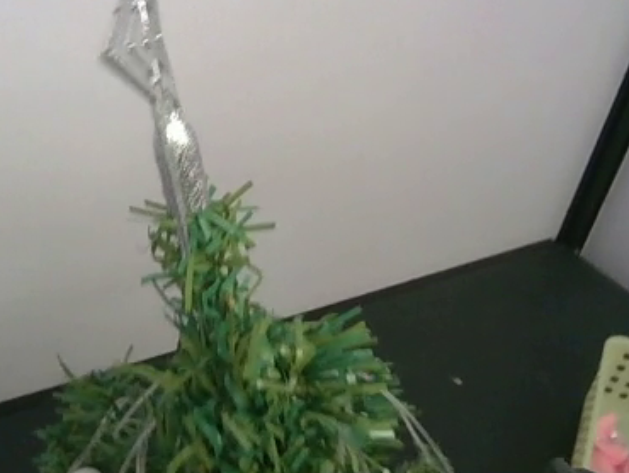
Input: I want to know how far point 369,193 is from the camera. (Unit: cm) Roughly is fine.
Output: About 76 centimetres.
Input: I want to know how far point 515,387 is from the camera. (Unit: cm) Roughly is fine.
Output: About 74 centimetres.
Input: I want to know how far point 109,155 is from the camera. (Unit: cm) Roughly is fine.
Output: About 56 centimetres.
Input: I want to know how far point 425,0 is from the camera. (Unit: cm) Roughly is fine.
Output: About 65 centimetres.
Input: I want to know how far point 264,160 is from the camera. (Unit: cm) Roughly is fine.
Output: About 65 centimetres.
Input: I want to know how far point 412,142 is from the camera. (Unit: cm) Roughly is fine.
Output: About 75 centimetres.
